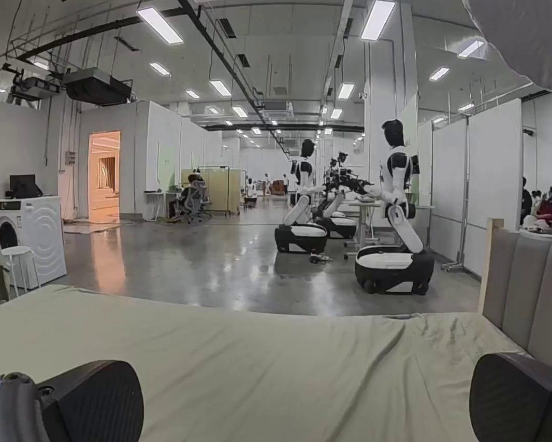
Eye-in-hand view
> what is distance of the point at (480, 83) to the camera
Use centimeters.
Looks like 735.1cm.
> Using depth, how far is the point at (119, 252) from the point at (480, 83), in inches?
Roughly 421.2in.
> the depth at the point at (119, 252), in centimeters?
The point at (119, 252) sits about 390.5cm away.
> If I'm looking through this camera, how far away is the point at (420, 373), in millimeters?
Its depth is about 627mm.
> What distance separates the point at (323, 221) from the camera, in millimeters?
4857mm.
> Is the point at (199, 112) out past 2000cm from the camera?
no
